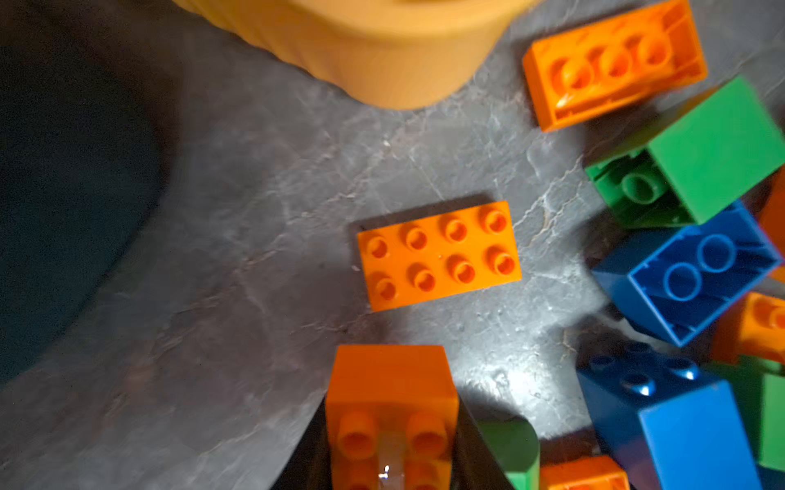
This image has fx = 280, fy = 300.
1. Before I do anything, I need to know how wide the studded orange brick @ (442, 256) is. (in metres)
0.031 m
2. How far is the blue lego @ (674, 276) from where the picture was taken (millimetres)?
108 mm
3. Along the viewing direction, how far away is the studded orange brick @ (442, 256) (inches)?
4.5 in
